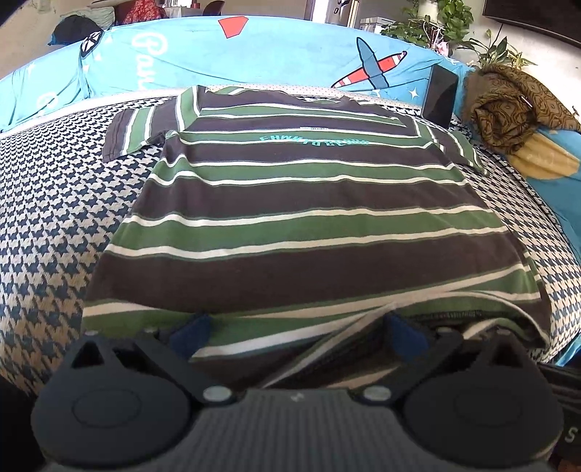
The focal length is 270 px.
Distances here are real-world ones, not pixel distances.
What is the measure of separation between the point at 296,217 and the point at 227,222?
0.054m

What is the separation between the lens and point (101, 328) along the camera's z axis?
12.5 cm

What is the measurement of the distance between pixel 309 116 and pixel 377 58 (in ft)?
0.967

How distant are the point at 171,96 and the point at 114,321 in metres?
0.457

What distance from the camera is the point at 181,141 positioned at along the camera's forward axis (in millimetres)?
262

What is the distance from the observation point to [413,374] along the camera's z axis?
66 millimetres

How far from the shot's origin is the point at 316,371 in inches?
5.35

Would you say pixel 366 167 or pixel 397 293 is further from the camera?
pixel 366 167

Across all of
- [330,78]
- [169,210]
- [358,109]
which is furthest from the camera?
[330,78]

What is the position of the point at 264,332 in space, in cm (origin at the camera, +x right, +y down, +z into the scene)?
(-1.8, 4.5, 14.5)

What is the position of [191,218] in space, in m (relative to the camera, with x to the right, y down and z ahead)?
(-0.082, -0.025, 0.198)

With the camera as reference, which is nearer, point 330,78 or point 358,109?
point 358,109

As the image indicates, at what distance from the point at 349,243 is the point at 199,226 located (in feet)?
0.369

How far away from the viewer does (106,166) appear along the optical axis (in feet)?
0.847

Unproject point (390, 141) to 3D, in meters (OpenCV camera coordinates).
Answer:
(0.131, -0.152, 0.341)

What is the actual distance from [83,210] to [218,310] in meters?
0.186

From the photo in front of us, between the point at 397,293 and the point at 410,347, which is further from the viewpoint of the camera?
the point at 397,293

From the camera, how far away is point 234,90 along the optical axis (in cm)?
38.5

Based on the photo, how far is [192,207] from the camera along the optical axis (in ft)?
0.672

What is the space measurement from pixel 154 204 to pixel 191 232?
48mm

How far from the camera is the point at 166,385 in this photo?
0.189ft

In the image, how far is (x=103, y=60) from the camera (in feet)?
1.159

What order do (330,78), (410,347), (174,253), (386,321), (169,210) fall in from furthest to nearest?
(330,78), (169,210), (174,253), (386,321), (410,347)
